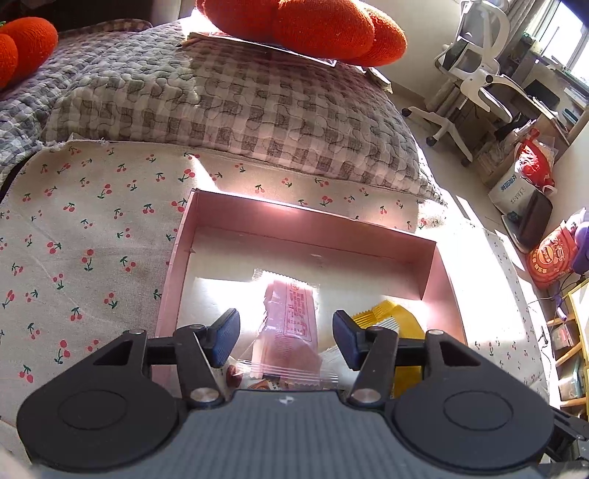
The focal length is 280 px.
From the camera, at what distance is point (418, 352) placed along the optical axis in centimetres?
8.9

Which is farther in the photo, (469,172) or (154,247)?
(469,172)

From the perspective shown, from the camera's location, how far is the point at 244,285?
22.3cm

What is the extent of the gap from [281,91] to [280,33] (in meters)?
0.09

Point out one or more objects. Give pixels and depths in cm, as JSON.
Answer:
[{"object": "office chair", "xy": [471, 62], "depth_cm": 98.6}, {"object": "orange persimmon-shaped pillow", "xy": [306, 25], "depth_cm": 25.4}, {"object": "pink snack packet", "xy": [292, 323], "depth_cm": 14.9}, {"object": "pink cardboard box", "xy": [295, 224], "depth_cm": 24.3}, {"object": "grey checked cushion", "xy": [229, 100], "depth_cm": 27.3}, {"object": "yellow packet", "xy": [387, 313], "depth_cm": 20.6}]

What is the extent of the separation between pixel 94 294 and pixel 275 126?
249mm

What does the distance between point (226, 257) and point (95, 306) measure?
118mm

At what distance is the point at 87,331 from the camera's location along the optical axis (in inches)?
6.24

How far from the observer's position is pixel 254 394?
0.06 meters

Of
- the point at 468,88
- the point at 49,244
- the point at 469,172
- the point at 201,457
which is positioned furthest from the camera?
the point at 469,172

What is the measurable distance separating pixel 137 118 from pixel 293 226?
216mm

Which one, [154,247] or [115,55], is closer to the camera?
[154,247]

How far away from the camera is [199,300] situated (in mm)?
204

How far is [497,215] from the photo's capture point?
1.27 metres

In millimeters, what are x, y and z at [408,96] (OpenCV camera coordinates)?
(1015, -1291, 1845)

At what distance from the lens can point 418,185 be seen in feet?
1.14

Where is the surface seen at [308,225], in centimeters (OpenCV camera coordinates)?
(2.0, -2.4, 24.5)

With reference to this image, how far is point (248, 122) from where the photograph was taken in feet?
0.92
